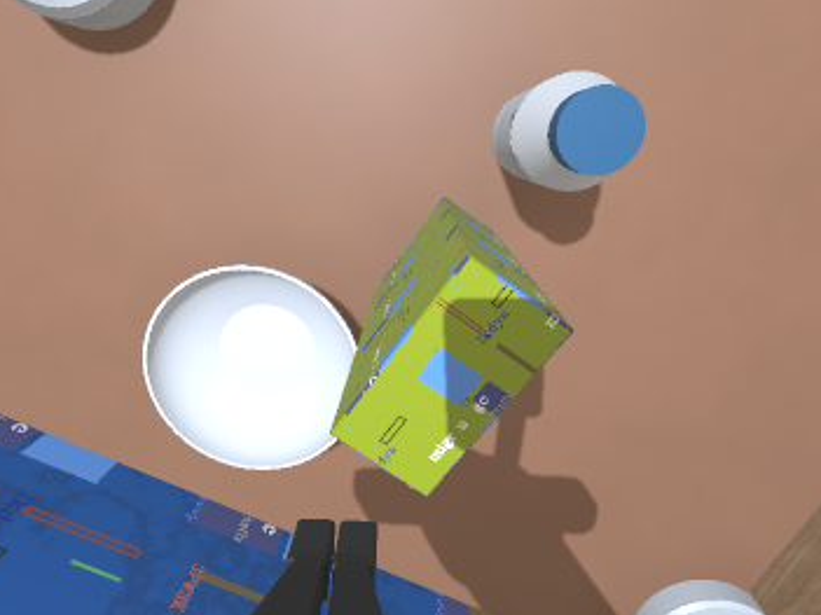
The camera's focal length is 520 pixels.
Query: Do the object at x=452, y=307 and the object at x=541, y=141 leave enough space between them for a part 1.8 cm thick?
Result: Yes.
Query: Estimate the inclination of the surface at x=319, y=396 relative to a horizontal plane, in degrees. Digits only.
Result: 34
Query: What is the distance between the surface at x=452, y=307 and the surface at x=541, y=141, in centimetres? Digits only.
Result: 9.3
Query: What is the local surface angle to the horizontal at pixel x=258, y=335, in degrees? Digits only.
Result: 0
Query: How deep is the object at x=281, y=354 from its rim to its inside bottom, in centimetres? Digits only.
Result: 3.2
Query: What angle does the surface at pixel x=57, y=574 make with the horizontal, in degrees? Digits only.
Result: 90
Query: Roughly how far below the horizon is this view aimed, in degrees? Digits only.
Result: 72
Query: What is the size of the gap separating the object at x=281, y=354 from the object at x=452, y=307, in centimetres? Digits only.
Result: 1.6
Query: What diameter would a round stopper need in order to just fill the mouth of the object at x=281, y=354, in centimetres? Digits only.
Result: 12.0
